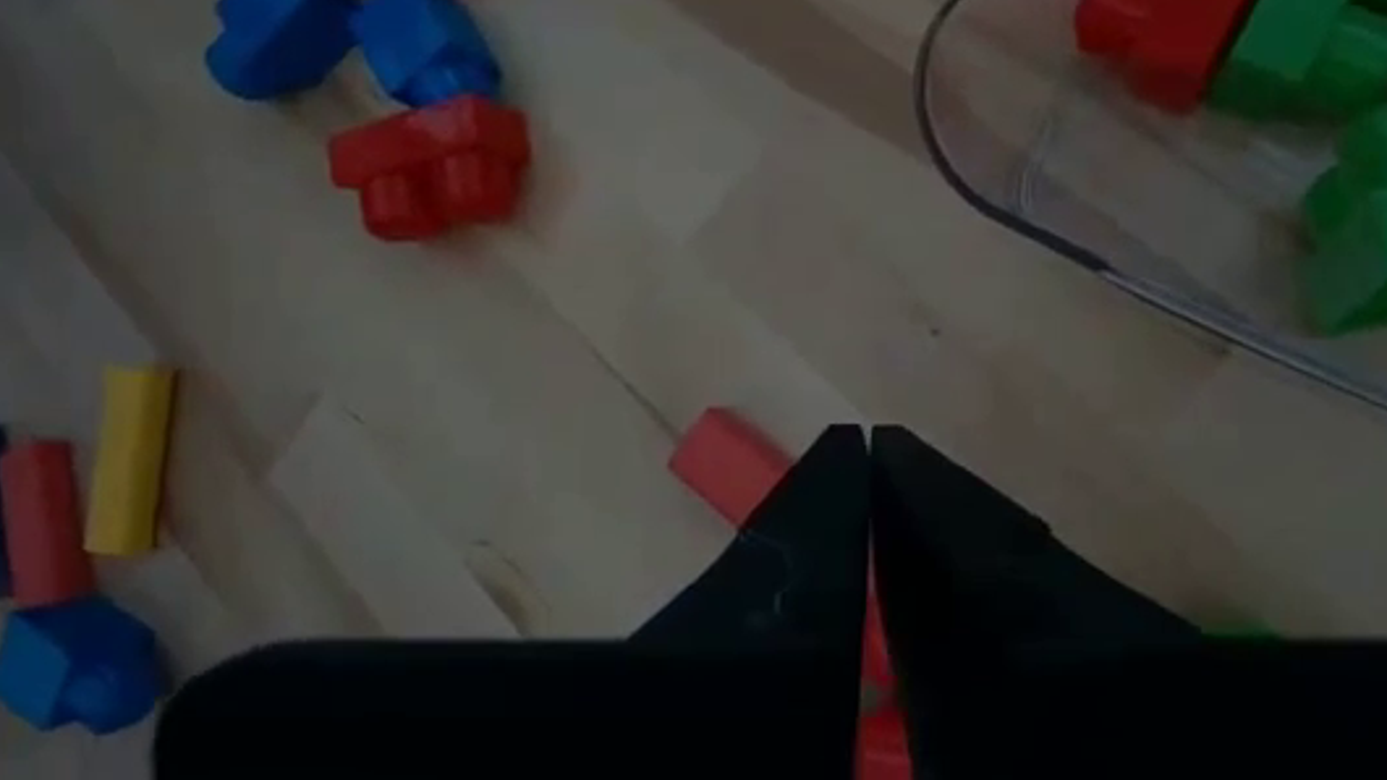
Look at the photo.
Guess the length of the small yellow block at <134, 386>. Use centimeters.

7.4 cm.

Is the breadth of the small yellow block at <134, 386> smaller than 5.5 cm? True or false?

True.

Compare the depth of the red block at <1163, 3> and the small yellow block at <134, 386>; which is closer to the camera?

The red block.

